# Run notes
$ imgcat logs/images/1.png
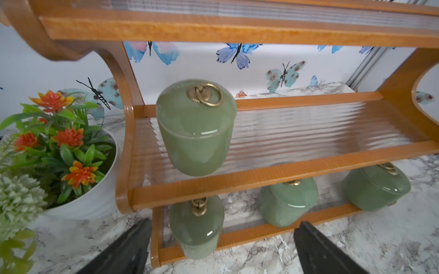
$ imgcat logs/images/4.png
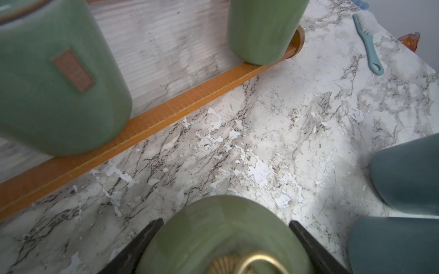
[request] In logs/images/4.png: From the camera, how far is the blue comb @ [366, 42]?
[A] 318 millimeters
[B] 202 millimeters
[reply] A
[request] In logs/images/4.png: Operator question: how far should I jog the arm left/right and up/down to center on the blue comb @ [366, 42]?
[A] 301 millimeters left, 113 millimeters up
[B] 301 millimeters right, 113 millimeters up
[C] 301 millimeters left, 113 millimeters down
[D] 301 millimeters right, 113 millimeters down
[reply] B
